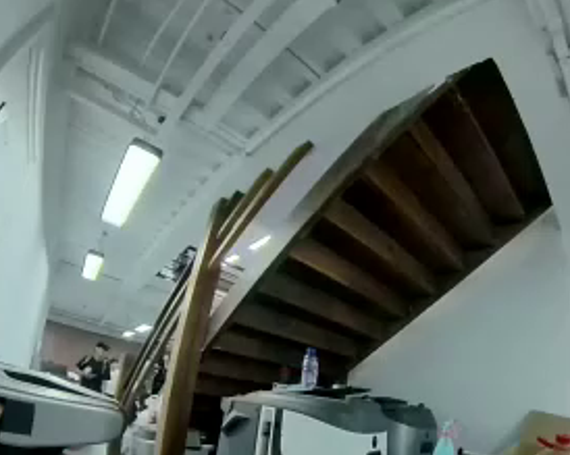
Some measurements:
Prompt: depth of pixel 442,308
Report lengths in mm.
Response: Maybe 2049 mm.

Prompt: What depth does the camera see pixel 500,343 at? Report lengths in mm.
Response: About 1653 mm.

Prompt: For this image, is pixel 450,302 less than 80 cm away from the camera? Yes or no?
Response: no

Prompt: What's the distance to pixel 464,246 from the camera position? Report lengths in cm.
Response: It's roughly 202.8 cm from the lens.

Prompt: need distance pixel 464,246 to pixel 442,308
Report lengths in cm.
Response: Around 48.6 cm, point to point.

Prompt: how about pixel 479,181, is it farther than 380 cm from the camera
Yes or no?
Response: no

